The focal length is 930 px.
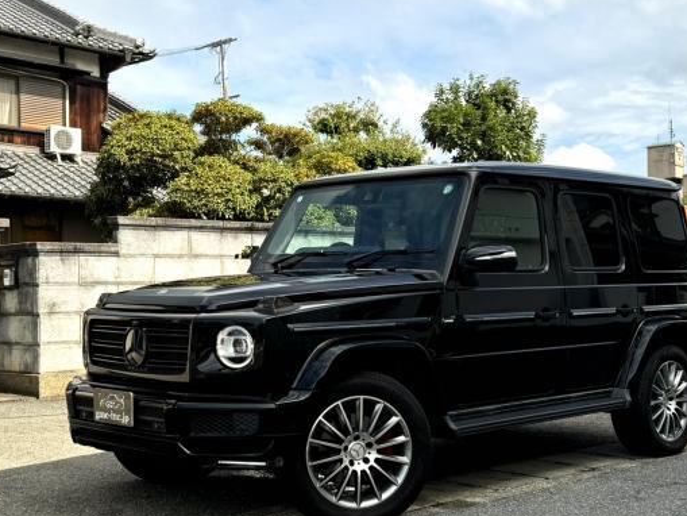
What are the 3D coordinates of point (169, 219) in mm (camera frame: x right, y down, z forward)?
(-1997, -441, 10808)

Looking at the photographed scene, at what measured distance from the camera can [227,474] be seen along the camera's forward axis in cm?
617

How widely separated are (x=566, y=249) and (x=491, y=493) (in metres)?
1.64

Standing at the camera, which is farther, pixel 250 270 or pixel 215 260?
pixel 215 260

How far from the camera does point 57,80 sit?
21.1 metres

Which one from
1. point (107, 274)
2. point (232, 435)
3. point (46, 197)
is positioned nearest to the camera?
point (232, 435)

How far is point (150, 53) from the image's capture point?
71.6 feet

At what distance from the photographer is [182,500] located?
5.51 meters

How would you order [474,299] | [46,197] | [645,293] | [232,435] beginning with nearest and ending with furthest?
[232,435] < [474,299] < [645,293] < [46,197]

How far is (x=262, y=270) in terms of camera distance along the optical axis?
19.7ft

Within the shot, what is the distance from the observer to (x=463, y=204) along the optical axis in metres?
5.46

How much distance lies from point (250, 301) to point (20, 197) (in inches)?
601

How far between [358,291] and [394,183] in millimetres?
1150

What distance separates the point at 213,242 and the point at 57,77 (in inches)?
458

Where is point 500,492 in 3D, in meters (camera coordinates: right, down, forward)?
(0.93, 1.40, 5.53)

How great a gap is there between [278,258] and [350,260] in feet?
2.13

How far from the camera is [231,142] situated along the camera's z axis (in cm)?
1618

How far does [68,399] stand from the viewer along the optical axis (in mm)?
5372

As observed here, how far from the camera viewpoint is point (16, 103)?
2053 cm

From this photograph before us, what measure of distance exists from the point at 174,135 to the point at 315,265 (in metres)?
9.53

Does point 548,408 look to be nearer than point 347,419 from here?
No

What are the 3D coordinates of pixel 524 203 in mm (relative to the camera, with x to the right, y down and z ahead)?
(1135, -343, 5839)

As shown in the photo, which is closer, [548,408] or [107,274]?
[548,408]
